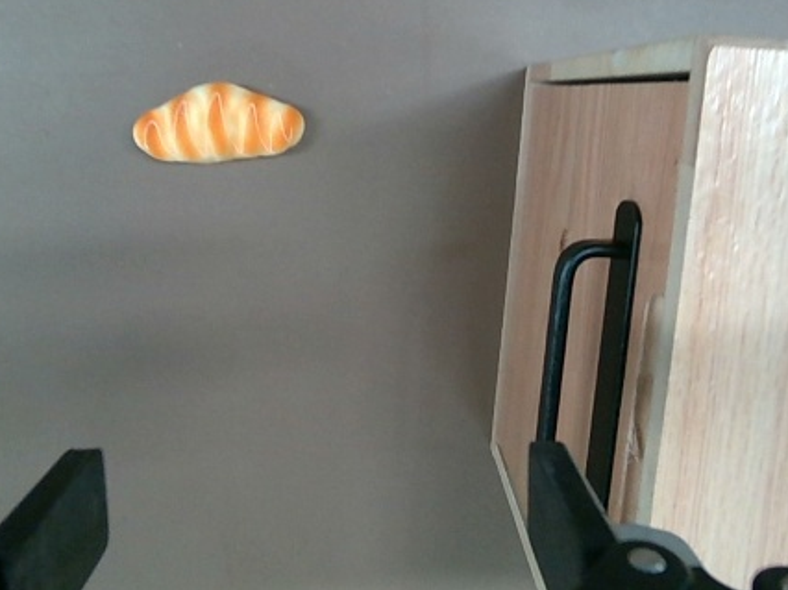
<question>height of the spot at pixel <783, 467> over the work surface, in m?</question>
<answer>Its height is 0.327 metres.</answer>
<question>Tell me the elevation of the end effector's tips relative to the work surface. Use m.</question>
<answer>The tips are 0.446 metres up.</answer>
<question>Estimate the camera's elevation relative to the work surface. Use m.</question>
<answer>The camera is at 0.601 metres.</answer>
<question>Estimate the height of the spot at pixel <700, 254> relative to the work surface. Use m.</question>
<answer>Its height is 0.328 metres.</answer>
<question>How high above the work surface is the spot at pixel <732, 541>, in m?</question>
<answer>It's 0.326 metres up.</answer>
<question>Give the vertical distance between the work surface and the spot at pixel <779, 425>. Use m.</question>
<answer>It's 0.327 metres up.</answer>
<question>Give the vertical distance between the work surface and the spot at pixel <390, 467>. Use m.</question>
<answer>Its height is 0.000 metres.</answer>
